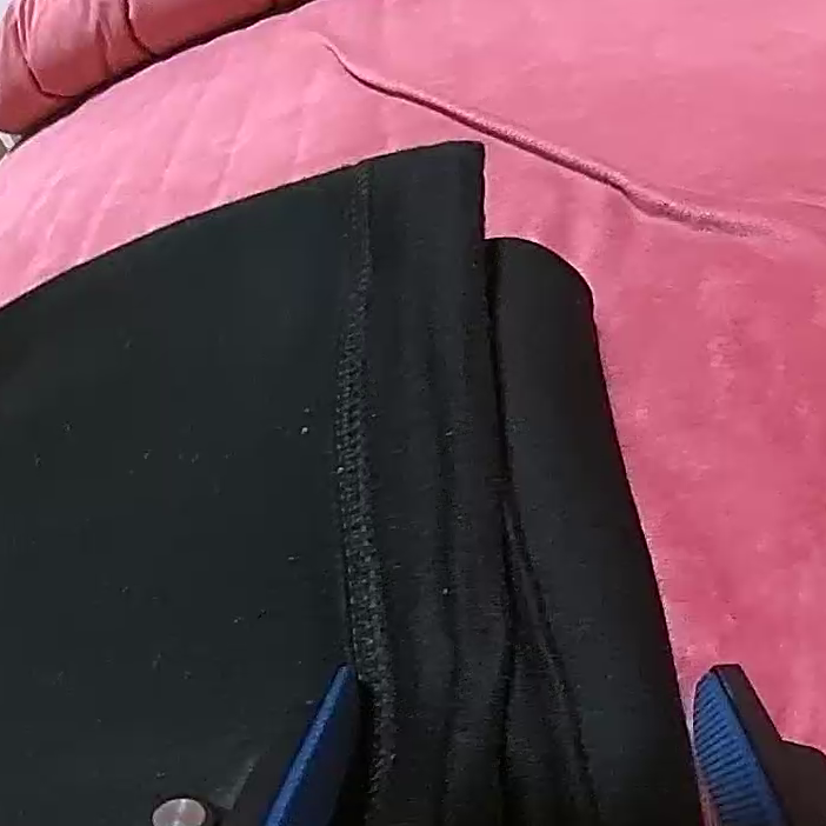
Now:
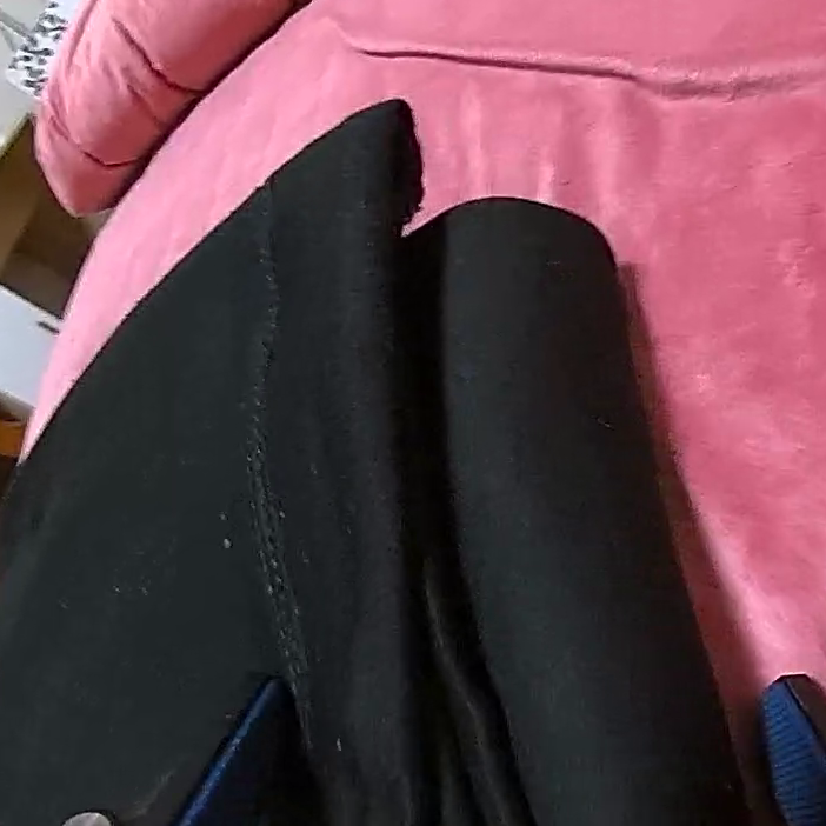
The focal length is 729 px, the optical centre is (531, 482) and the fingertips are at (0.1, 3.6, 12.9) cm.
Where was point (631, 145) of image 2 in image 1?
[609, 238]
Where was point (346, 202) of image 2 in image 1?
[452, 208]
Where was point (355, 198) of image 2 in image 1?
[460, 207]
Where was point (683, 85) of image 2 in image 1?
[661, 207]
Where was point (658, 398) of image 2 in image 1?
[611, 417]
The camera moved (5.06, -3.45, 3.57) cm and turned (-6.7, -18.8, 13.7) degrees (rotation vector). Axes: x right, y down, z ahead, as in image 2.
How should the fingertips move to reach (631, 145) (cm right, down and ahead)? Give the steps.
Match in image 1: (609, 238)
Lens distortion: large, but it has little effect on this depth
Without the rotation = (609, 238) rotated by (6.7, 18.8, -13.7) degrees = (795, 69)
Shift in x = 795 - 631 = 164 px
Pixels from centre = 795 - 531 = 264 px
Depth = (focal length × move right - pixels from centre × move ahead) / shift = (729 × 5.06 - 264 × 3.57) / 164 = (3688.74 - 942.48) / 164 = 2746.26 / 164 = 16.7 cm
Right of the camera ≈ 2.5 cm
Down from the camera ≈ -8.4 cm
Offset = (right, down, depth) - fingertips = (2.5, -8.4, 16.7) - (0.1, 3.6, 12.9) = (2.4, -12.0, 3.8) cm
Would closing now pinch that exact spot? no
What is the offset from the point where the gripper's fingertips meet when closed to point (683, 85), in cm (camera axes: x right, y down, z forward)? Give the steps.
Match in image 1: (661, 207)
Lens distortion: too large to triangulate
Depth ≈ 17.3 cm
Right of the camera ≈ 4.1 cm
Down from the camera ≈ -10.7 cm
Offset = (right, down, depth) - fingertips = (4.1, -10.7, 17.3) - (0.1, 3.6, 12.9) = (4.0, -14.3, 4.4) cm
Would closing now pinch that exact spot? no
